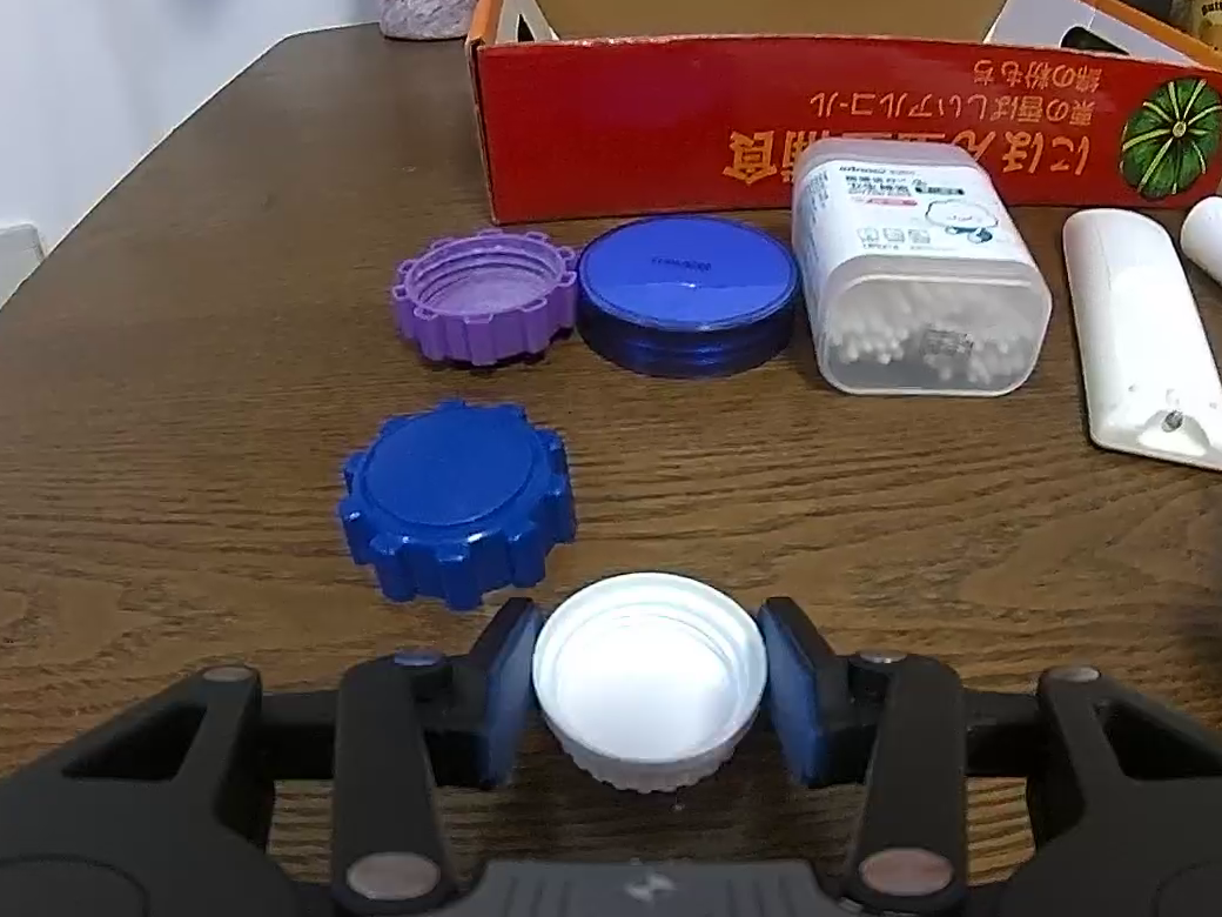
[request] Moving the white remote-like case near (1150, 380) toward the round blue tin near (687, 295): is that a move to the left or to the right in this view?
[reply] Left
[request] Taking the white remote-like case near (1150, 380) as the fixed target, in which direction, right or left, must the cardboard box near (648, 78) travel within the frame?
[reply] Right
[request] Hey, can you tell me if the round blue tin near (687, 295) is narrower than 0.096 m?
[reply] Yes
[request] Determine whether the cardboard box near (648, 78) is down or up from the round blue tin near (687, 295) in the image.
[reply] Up
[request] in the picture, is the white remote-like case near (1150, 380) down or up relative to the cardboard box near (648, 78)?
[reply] Down
